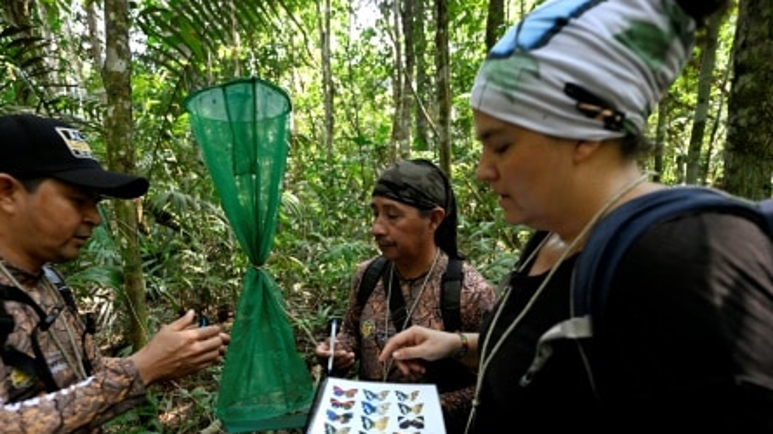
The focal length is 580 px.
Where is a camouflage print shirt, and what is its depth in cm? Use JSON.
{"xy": [421, 313], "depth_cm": 125.5}
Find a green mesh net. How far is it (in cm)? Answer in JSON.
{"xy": [254, 214], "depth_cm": 116.1}
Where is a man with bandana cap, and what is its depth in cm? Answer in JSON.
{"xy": [417, 280], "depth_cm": 129.6}
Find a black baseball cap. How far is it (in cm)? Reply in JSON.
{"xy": [42, 155], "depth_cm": 88.4}
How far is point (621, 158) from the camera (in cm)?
65.6
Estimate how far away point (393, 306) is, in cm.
129.0
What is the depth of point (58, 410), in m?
0.789
